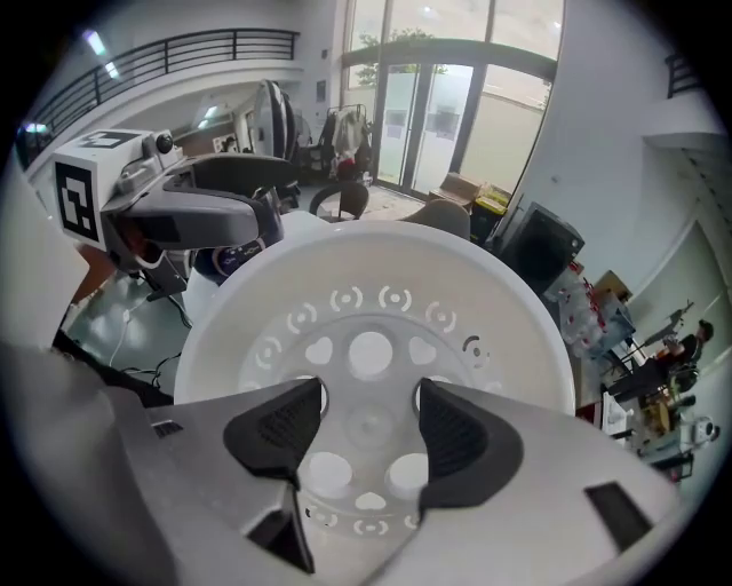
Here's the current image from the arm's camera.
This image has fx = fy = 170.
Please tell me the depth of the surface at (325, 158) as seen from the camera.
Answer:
349.7 centimeters
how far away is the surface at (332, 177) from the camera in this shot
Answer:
368.8 centimeters
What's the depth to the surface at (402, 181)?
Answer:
328.2 centimeters
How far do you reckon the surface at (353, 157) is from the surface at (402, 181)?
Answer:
115.0 centimeters
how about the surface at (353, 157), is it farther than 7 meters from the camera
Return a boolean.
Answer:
False
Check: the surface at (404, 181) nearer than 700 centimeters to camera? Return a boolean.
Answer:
True
